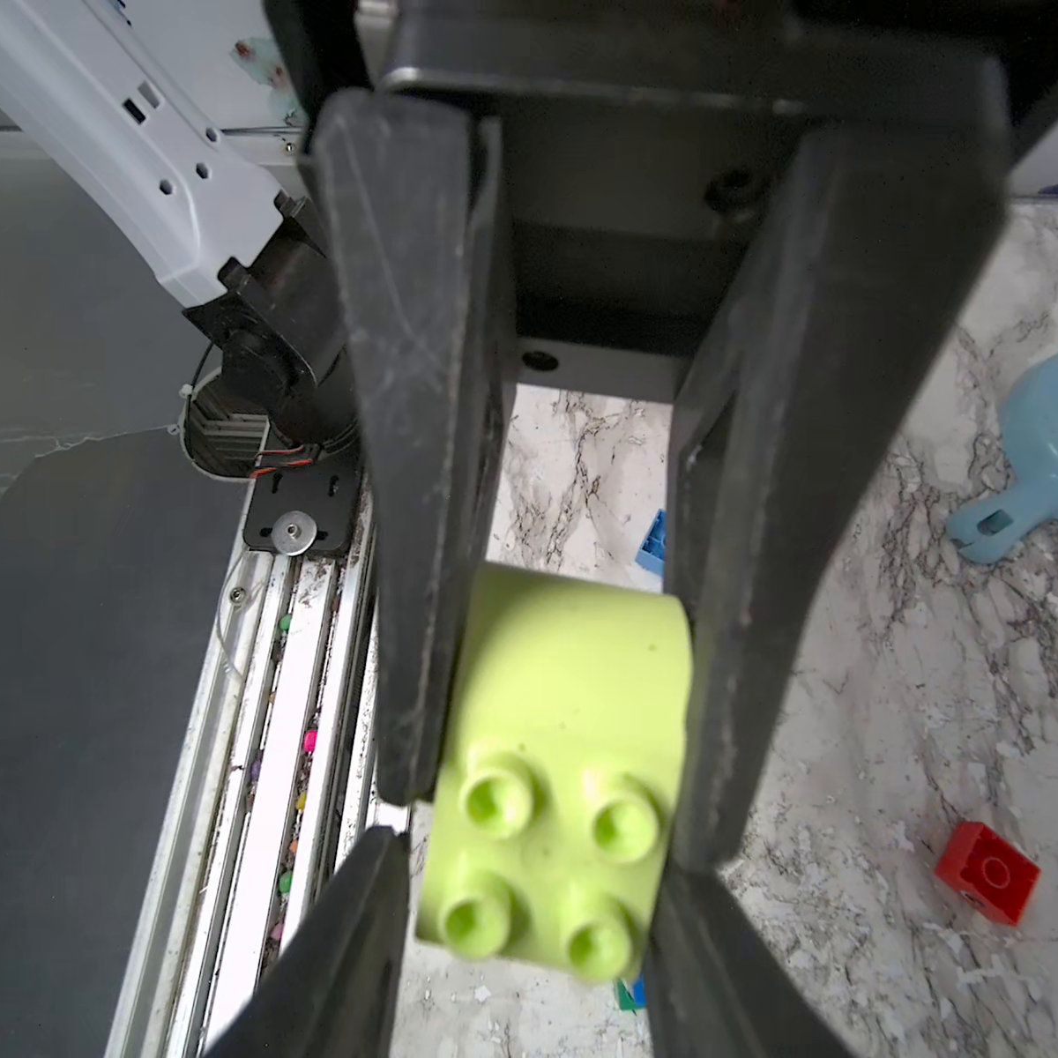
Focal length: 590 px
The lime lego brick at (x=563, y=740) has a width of 3.1 centimeters.
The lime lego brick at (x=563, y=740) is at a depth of 7.7 centimeters.
